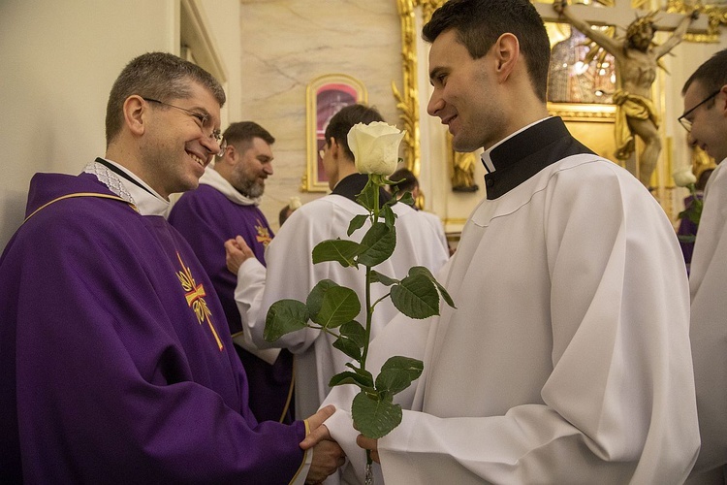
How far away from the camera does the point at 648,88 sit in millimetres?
7637

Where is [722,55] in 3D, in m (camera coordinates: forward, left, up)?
(2.53, -1.35, 0.70)

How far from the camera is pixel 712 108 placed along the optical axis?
8.21 ft

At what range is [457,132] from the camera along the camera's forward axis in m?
1.73

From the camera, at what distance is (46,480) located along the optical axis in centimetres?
148

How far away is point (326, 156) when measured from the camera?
307 cm

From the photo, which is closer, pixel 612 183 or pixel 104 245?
pixel 612 183

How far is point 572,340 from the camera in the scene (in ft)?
4.27

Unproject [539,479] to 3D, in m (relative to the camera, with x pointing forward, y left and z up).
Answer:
(1.28, -0.33, -0.45)

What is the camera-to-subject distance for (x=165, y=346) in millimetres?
1634

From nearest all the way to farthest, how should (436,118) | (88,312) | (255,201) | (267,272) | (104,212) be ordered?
(88,312), (104,212), (267,272), (255,201), (436,118)

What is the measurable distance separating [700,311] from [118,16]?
8.53 ft

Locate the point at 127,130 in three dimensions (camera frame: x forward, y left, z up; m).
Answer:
(2.19, 0.77, 0.36)

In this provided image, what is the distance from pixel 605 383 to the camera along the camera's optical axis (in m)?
1.23

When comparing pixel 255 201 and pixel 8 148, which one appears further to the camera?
pixel 255 201

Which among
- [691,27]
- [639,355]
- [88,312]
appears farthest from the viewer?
[691,27]

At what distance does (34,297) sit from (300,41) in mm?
7201

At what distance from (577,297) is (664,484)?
0.37 m

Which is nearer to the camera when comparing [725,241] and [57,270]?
[57,270]

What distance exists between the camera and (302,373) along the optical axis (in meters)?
2.92

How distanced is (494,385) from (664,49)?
22.1ft

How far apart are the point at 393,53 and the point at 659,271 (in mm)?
7409

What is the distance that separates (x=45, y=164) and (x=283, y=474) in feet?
4.12
